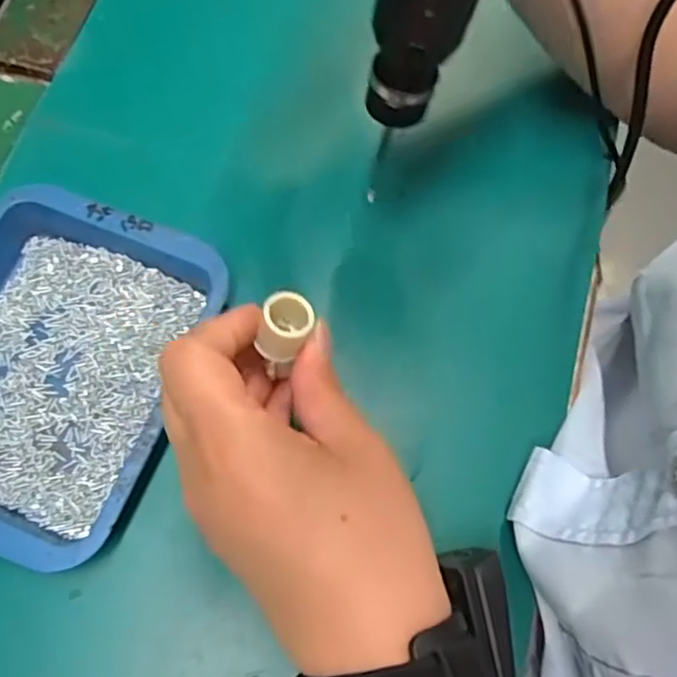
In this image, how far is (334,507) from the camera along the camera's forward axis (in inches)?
7.54

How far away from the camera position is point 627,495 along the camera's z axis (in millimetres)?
239

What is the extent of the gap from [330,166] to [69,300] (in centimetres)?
16.4

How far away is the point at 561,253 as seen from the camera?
34.5 centimetres

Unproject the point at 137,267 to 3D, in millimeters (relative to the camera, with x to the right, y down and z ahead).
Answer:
(-97, -34, 308)

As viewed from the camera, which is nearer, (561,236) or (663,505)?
(663,505)

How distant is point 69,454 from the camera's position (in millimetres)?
276

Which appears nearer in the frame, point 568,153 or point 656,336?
point 656,336

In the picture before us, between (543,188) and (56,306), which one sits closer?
(56,306)

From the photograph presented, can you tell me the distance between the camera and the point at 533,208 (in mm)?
351

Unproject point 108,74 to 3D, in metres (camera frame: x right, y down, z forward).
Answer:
(-0.130, -0.148, 0.370)

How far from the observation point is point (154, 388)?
0.958 feet

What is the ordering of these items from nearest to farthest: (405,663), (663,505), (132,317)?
(405,663), (663,505), (132,317)

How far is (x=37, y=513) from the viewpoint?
262 mm

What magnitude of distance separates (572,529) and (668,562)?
49mm

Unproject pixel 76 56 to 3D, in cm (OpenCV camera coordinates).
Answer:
(-14.7, -15.7, 36.8)

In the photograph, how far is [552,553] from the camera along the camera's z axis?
9.59 inches

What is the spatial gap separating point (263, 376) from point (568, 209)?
0.194 m

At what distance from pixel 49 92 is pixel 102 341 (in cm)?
15.8

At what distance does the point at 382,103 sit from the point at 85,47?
0.213 meters

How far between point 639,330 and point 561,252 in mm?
73

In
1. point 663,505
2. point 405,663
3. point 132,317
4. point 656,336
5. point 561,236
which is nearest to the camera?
point 405,663

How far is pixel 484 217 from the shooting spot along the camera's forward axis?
1.147ft
